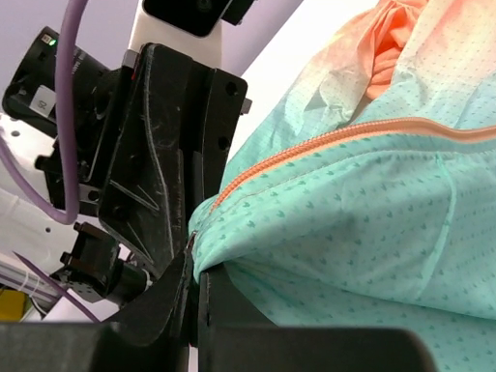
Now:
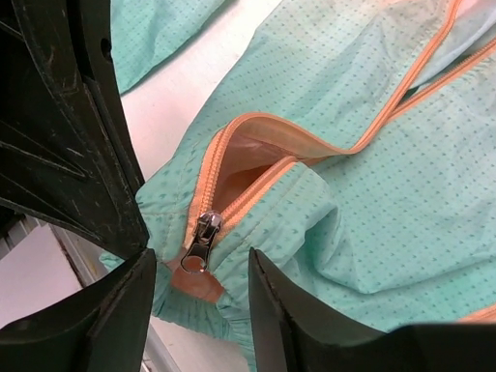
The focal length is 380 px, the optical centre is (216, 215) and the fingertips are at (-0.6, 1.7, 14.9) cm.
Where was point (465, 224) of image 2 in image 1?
out of view
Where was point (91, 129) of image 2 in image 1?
[168, 174]
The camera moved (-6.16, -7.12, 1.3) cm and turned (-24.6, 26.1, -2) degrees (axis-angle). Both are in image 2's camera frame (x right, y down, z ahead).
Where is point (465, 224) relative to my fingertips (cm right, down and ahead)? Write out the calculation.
Same point in image 1: out of view, so can't triangulate
Estimated depth ≈ 25.4 cm
Right of the camera ≈ 16.8 cm
Down from the camera ≈ 0.6 cm
From the fingertips = (right, down, depth) - fingertips = (16.8, 0.6, 25.4) - (-0.6, 1.7, 14.9) = (17.4, -1.1, 10.5) cm
Is that point where the fingertips would close? no
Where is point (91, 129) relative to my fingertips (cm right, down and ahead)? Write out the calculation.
Same point in image 1: (168, 174)
Lens distortion: small
With the camera's turn undone = (168, 174) rotated by (24.6, -26.1, 2) degrees = (-60, -51)
Shift in y = -51 - 129 = -180 px
Pixels from centre = -51 - 215 = -266 px
Depth = (focal length * move down - pixels from centre * move ahead) / shift = (380 * (-7.12) - (-266) * 1.3) / (-180) = (-2705.6 - (-345.8)) / (-180) = -2359.8 / (-180) = 13.1 cm
Right of the camera = (x - centre x) * depth / focal length = (91 - 216) * 13.1 / 380 = -4.3 cm
Down from the camera = (y - centre y) * depth / focal length = (129 - 215) * 13.1 / 380 = -3.0 cm
From the fingertips = (right, down, depth) - fingertips = (-4.3, -3.0, 13.1) - (-0.6, 1.7, 14.9) = (-3.7, -4.7, -1.8) cm
Is that point where the fingertips would close? no
